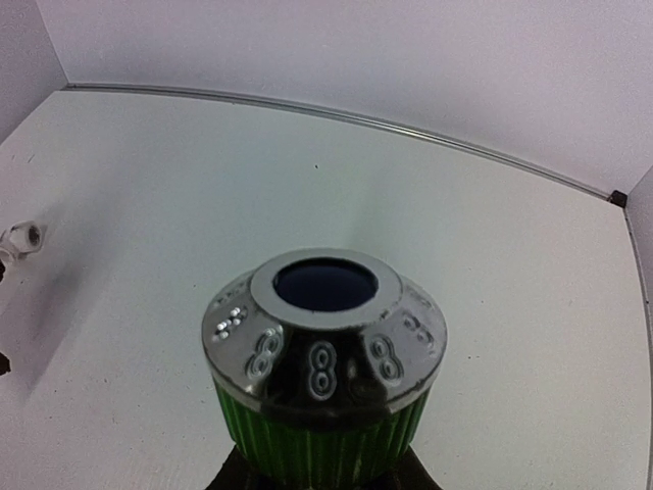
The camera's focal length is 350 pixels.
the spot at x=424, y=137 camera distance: 48.1 centimeters.
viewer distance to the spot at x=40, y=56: 51.0 centimeters.
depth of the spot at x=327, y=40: 42.2 centimeters.
